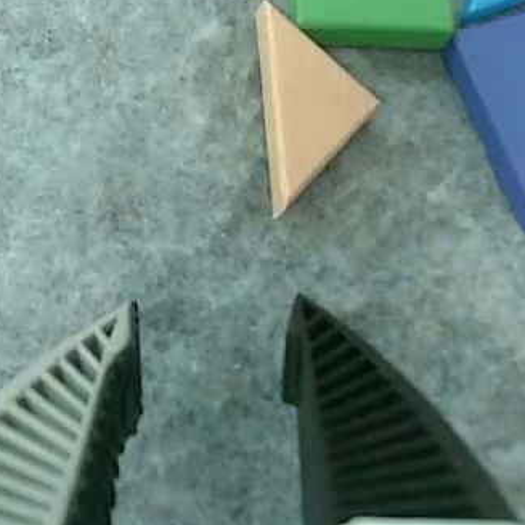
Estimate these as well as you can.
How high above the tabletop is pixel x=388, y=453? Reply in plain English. Its height is 5.5 centimeters.
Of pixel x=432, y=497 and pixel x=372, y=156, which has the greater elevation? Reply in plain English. It's pixel x=432, y=497.
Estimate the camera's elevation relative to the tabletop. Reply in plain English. The camera is at 14.9 centimeters.
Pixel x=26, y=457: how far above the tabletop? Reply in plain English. Its height is 5.0 centimeters.
